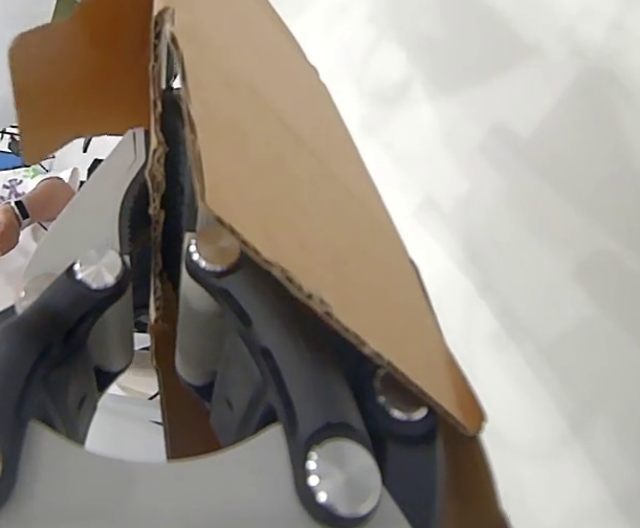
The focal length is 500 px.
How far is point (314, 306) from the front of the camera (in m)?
0.081

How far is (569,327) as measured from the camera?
0.252m

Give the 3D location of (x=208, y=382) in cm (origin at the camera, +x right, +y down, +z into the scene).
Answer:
(-2.0, 2.1, 9.4)

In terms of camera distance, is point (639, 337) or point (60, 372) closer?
point (60, 372)

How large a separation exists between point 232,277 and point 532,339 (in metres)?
0.214

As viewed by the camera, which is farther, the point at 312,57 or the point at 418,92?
the point at 312,57

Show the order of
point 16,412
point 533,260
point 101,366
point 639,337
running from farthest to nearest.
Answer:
point 533,260 → point 639,337 → point 101,366 → point 16,412

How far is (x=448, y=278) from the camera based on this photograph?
305 mm

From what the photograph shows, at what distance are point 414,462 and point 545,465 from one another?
211 mm

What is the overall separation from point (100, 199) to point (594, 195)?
0.213 meters

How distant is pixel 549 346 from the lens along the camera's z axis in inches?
10.25

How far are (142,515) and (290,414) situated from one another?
2.2cm

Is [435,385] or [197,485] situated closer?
[197,485]

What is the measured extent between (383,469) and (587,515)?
20.9cm

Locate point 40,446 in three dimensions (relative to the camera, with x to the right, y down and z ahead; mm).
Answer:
(-34, 24, 62)

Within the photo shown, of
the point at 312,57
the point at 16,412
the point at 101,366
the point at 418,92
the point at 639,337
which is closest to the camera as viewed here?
the point at 16,412

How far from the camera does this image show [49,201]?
0.881 metres

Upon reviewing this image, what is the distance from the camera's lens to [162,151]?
10.0 centimetres

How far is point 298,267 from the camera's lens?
0.266 ft

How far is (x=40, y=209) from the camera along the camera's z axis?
34.66 inches

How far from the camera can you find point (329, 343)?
3.26 inches

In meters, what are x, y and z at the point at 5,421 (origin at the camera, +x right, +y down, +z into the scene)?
(-0.039, 0.021, 0.061)

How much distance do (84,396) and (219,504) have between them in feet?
0.103
